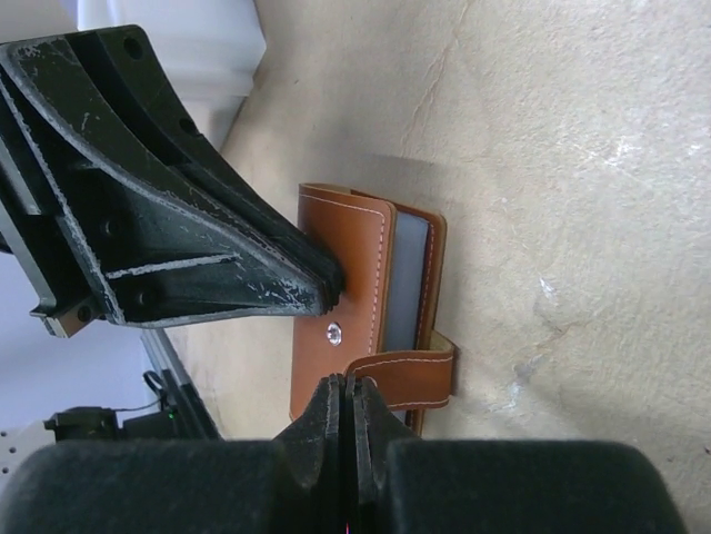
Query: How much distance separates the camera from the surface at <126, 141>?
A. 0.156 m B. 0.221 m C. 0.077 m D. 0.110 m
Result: A
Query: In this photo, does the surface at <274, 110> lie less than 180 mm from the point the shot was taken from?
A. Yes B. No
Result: B
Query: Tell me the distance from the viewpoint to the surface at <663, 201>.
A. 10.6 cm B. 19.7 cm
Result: A
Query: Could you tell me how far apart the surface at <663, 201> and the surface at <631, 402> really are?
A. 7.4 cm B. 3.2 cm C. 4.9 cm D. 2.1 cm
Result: C
